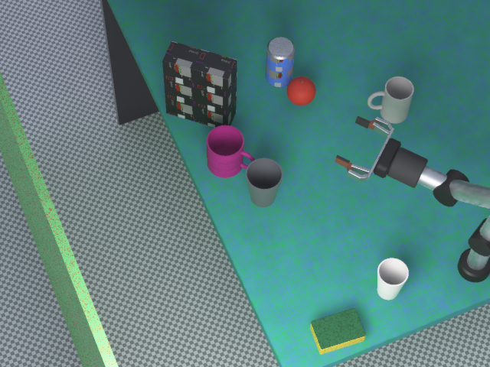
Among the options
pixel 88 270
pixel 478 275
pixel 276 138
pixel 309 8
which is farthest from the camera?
pixel 88 270

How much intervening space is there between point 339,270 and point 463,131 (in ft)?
1.576

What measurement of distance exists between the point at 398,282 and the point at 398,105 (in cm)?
43.3

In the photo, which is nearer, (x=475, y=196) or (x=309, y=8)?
(x=475, y=196)

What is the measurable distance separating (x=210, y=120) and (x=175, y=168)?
28.43 inches

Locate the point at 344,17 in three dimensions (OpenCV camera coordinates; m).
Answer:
(0.250, -0.419, 2.967)

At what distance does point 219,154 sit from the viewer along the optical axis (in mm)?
2756

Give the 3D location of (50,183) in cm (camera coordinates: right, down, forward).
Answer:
(-56.8, 0.1, 344.7)

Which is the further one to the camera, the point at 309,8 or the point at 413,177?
the point at 309,8

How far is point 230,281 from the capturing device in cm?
330.0

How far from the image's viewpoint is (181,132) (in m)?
2.788

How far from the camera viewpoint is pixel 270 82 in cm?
284.9

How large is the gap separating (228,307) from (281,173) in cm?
74.7

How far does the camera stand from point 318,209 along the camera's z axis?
269.0cm

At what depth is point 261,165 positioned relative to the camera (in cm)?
265.4

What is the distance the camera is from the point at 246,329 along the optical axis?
322.8cm

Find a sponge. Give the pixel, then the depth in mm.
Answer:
(338, 331), 2504 mm

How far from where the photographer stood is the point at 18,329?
3218 millimetres
